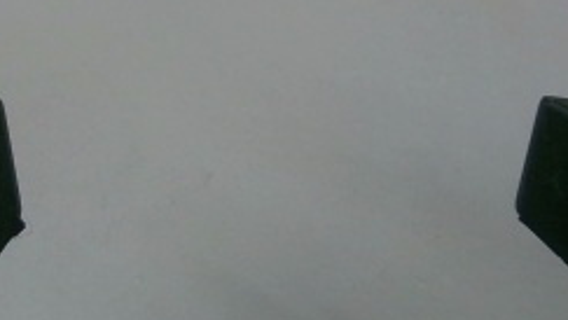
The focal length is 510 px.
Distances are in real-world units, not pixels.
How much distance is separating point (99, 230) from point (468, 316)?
4.58 inches

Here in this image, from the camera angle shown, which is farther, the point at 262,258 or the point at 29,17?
the point at 29,17

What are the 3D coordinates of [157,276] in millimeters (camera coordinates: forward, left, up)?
(157, 39, -36)

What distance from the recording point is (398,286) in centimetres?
15.0

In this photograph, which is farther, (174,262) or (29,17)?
(29,17)

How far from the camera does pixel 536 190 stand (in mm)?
92

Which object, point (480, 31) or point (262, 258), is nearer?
point (262, 258)

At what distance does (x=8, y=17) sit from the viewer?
0.27 m

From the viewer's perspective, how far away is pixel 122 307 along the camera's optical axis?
0.495ft

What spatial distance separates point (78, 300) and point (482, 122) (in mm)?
150

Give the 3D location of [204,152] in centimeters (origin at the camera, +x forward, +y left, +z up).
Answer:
(19.0, 3.0, 0.3)

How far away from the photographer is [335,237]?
0.16 meters

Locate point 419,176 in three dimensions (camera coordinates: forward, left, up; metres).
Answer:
(0.176, -0.045, -0.005)

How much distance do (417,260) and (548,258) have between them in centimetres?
3.6

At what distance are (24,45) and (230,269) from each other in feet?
0.59

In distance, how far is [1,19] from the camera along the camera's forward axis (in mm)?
272

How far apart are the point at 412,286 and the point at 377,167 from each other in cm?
4.5

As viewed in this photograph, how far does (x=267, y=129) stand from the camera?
7.72 inches

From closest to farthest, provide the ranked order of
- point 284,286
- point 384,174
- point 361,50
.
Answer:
point 284,286
point 384,174
point 361,50

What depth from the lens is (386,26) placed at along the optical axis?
23.5 cm

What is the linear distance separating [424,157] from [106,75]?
144mm

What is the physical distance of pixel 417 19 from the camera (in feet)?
0.77

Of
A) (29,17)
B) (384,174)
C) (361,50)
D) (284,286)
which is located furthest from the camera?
(29,17)
